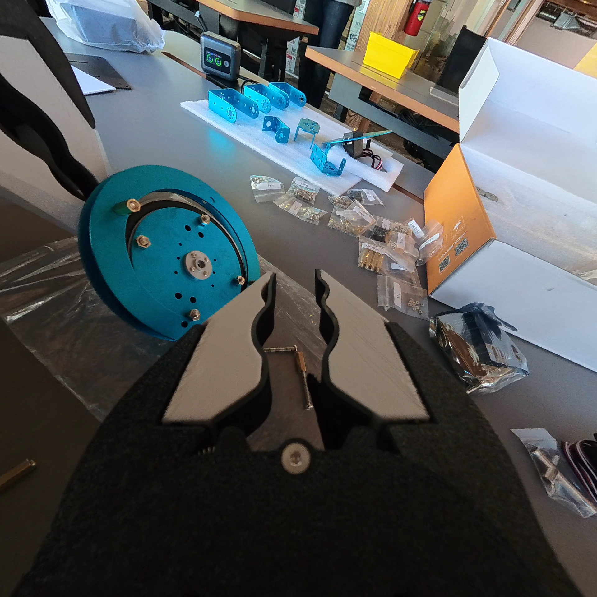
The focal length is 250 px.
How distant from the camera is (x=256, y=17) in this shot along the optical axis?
1.222 metres

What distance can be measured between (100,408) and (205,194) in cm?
15.3

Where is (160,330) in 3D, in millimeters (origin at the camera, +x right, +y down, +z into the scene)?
(-74, 17, 135)

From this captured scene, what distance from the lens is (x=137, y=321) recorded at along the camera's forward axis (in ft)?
0.426

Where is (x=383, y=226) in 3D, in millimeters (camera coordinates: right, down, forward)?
(118, -100, 347)

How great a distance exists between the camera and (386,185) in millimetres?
403

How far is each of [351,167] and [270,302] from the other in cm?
37.4

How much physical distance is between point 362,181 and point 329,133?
16.8 cm

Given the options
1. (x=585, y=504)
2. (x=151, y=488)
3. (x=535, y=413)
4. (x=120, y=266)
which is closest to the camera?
(x=151, y=488)

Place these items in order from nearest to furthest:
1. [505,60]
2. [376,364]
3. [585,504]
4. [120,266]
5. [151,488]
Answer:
[151,488]
[376,364]
[120,266]
[585,504]
[505,60]

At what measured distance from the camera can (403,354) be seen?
81mm

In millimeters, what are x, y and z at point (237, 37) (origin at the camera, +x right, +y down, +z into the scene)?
(-332, -1421, 1362)

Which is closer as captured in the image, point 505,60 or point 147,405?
point 147,405

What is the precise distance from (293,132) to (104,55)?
14.67 inches

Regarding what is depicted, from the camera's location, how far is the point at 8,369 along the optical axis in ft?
0.483

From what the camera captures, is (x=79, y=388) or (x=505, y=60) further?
(x=505, y=60)

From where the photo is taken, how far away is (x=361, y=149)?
0.447m

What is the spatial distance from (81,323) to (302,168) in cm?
34.4

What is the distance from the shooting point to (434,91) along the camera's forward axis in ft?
4.042

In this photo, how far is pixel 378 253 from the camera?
0.304m

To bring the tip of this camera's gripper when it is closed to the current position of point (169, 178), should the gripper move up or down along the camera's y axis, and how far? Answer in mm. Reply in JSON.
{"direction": "up", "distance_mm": 62}

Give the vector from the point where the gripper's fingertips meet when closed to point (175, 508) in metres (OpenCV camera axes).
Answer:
(-0.021, 0.053, -0.108)

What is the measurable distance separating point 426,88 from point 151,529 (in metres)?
1.706

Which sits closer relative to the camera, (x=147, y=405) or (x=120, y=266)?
(x=147, y=405)

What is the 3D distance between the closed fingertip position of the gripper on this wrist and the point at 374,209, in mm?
277

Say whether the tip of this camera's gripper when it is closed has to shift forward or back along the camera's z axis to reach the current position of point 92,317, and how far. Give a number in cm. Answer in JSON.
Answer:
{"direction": "forward", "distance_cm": 2.5}

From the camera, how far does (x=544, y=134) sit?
1.675 feet
